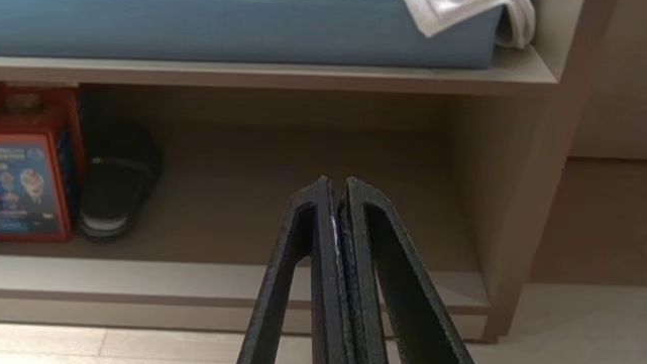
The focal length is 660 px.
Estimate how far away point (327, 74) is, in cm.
73.5
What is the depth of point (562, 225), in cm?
118.3
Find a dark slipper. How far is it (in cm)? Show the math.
Pixel: (122, 146)
Opposite edges: (86, 178), (154, 184)
Apparent span = sqrt((154 - 86)^2 + (184 - 178)^2) = 68 px
True span ≈ 10.8 cm
Depth = focal length * true span / apparent span = 660 * 10.8 / 68 = 104.8 cm
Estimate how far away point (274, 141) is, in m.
1.278
